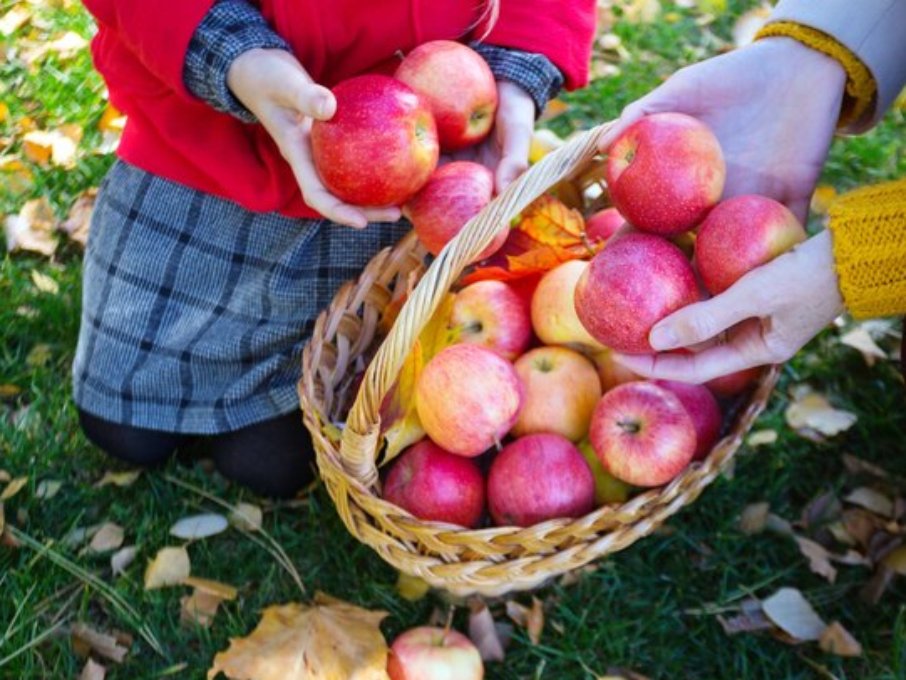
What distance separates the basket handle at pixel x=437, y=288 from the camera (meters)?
0.921 m
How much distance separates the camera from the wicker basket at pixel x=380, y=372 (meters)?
0.929 m
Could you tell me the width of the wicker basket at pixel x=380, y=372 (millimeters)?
308 mm
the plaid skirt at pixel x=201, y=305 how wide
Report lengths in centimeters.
27.6 cm
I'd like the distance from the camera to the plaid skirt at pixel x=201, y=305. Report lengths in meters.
1.148 m
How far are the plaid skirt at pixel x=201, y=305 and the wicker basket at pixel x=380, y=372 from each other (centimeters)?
27.2 cm
